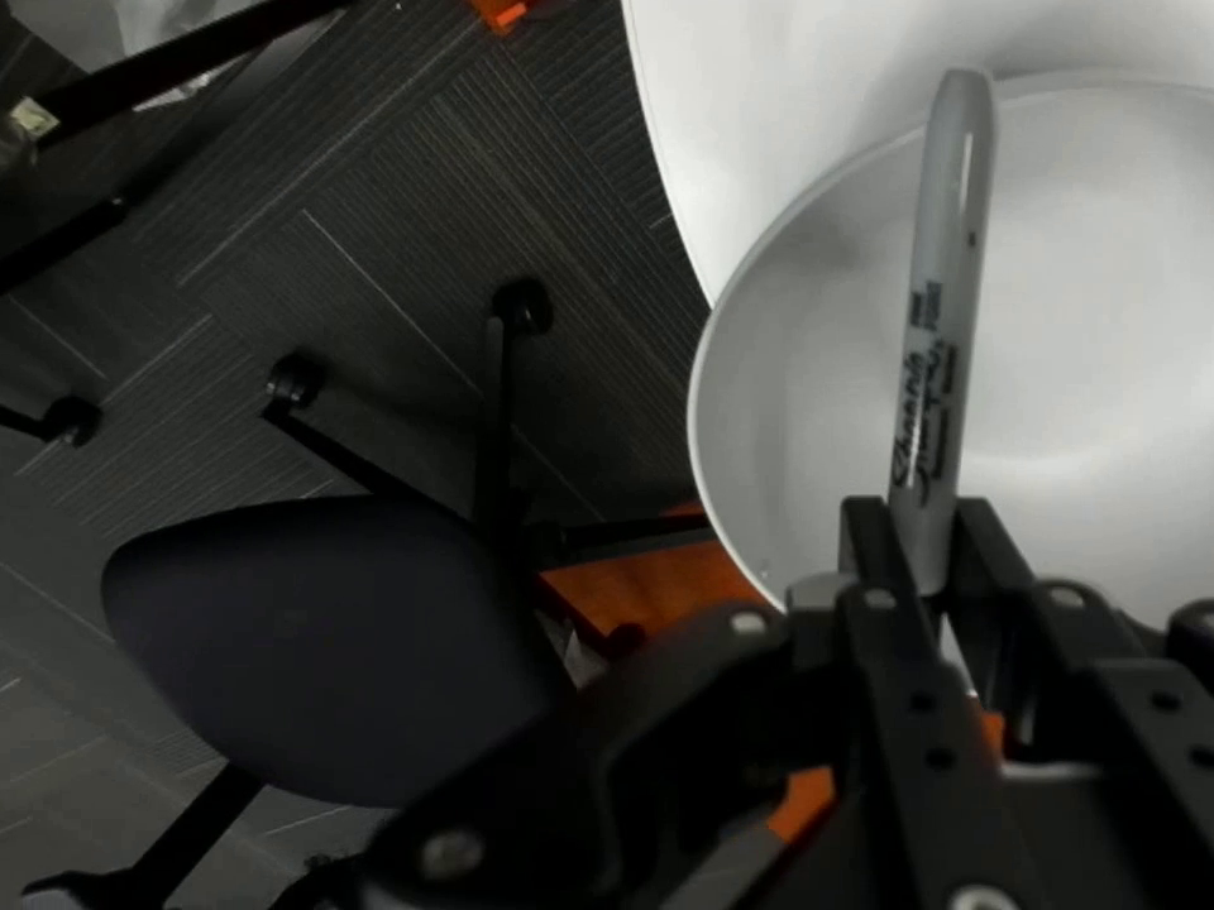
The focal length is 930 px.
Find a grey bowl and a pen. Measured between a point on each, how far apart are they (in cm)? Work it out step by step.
Grey bowl: at (1193, 379), depth ≈ 25.7 cm
Pen: at (940, 315), depth ≈ 16.4 cm
Offset in the image plane ≈ 8.9 cm
Depth offset = 25.7 − 16.4 = 9.3 cm
Total distance = √(offset in the image plane² + depth offset²) = √(8.9² + 9.3²) = 12.9 cm
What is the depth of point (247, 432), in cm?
133.7
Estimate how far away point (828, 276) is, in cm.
23.2
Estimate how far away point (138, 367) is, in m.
1.29
